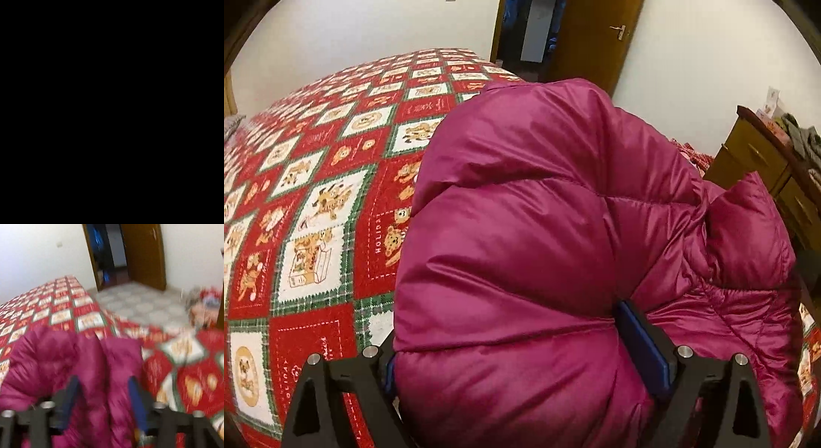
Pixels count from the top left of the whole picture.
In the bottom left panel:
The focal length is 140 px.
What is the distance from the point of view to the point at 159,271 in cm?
190.5

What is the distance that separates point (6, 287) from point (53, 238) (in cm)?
108.6

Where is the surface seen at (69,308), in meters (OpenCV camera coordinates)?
(-0.166, -0.111, 0.521)

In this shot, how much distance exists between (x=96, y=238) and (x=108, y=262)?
2.637 ft

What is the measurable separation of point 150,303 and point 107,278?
5.771 feet

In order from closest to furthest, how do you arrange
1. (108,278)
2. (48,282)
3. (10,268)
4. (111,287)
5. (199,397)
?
(199,397) → (48,282) → (10,268) → (111,287) → (108,278)

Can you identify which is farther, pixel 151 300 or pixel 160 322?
pixel 151 300

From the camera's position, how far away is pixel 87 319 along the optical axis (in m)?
0.419

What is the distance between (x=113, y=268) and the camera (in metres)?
3.804

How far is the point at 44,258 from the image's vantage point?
1.731 m

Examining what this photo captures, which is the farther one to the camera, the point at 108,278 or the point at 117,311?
the point at 108,278

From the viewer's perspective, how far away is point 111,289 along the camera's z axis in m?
2.462

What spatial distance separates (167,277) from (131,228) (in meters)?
1.076

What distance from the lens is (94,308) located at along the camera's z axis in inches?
18.81

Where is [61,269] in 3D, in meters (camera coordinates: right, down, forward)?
(-0.790, -1.097, 1.945)

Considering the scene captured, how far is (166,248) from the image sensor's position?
158.6 cm

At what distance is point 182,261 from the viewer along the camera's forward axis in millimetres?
1458

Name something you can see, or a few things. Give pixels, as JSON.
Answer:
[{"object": "jacket", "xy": [52, 361]}]
